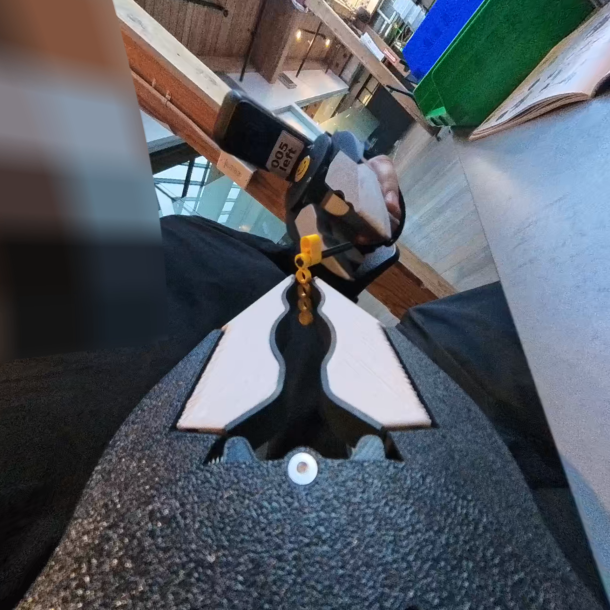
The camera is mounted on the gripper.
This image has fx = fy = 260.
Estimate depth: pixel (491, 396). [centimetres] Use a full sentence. The depth of pixel (491, 396) is 25.4 centimetres.
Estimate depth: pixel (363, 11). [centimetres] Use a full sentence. The depth of pixel (363, 11) is 456.4 centimetres.
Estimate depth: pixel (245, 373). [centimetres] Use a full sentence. The depth of pixel (245, 373) is 7.8 centimetres.
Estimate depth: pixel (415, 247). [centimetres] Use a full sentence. The depth of pixel (415, 247) is 206.5 centimetres.
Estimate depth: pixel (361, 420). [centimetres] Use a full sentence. The depth of pixel (361, 420) is 6.5 centimetres.
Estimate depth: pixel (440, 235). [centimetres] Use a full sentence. The depth of pixel (440, 235) is 183.6 centimetres.
